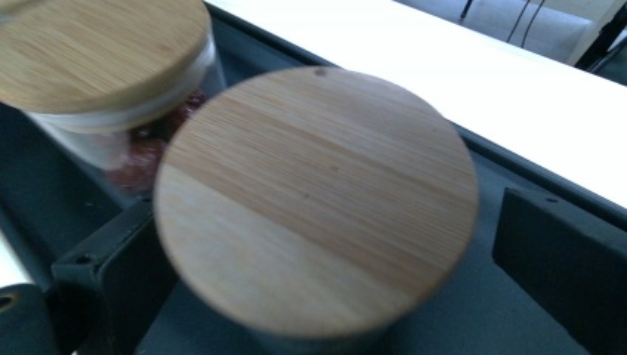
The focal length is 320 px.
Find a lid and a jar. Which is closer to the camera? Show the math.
Lid: at (317, 190), depth ≈ 6.7 cm
Jar: at (114, 74), depth ≈ 8.9 cm
Comparison: 6.7 < 8.9
Closer: lid
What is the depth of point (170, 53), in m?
0.09
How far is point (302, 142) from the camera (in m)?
0.07
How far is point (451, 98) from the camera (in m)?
0.23
